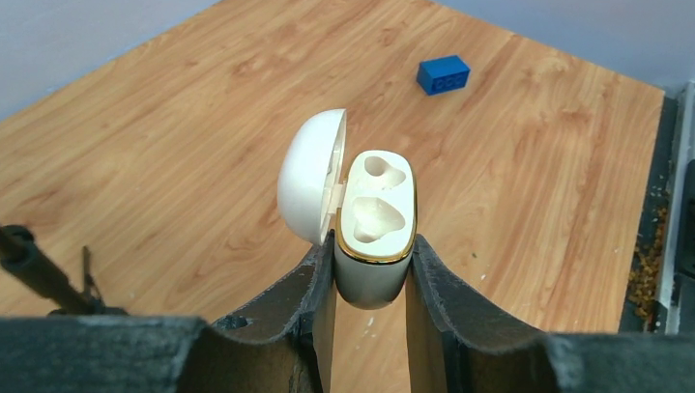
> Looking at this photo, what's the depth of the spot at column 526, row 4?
Roughly 718 mm.
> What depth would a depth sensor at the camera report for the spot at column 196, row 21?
Roughly 667 mm.
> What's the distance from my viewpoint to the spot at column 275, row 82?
Roughly 587 mm.
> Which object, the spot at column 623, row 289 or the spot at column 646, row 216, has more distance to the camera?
The spot at column 646, row 216.
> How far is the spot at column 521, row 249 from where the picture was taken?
Roughly 442 mm.
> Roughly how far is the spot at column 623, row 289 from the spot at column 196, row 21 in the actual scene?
Roughly 691 mm.
